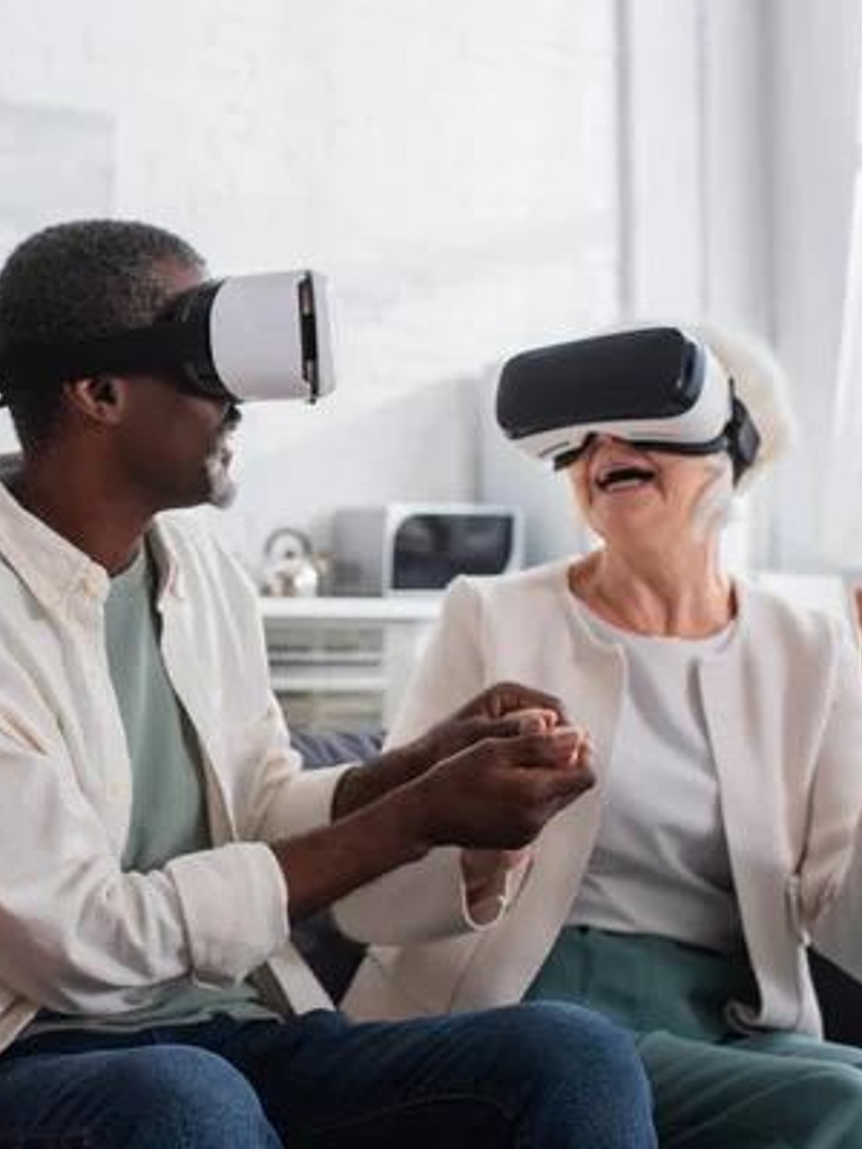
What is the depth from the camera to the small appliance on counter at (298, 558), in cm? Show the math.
Edges: (259, 563), (328, 563)
Real size parallel to the image plane: about 18.5 cm
Apparent size = 328 - 259 = 69 px
Focal length: about 1860 px
Distance = focal length * real size / apparent size = 1860 * 18.5 / 69 = 498.7 cm
